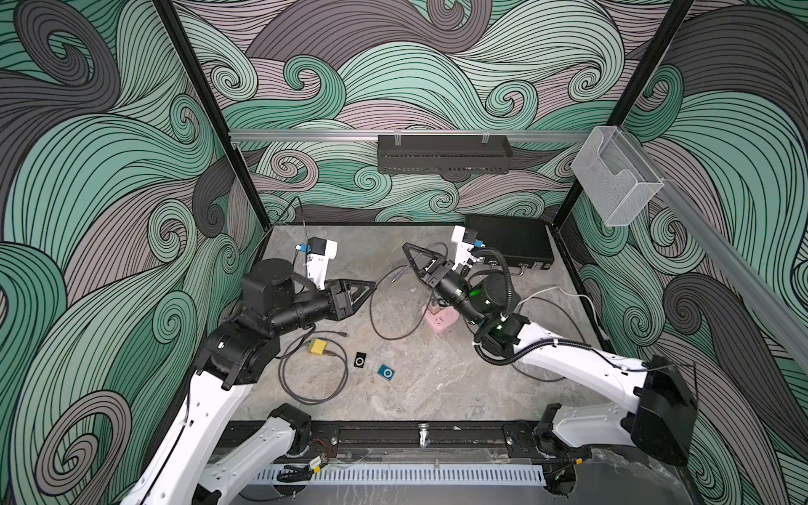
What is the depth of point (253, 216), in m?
1.186
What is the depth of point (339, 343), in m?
0.919
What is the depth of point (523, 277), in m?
1.070
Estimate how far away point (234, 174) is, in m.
1.052
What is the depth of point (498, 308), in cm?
51.7
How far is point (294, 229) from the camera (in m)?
1.230
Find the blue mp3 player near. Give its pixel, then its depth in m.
(386, 372), 0.852 m
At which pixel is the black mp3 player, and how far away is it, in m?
(360, 360), 0.873 m
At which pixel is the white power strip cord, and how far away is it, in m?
(546, 289), 0.968 m
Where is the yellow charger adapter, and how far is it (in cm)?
(315, 344), 89.4 cm
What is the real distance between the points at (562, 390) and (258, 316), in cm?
80.7
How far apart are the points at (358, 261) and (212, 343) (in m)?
0.722
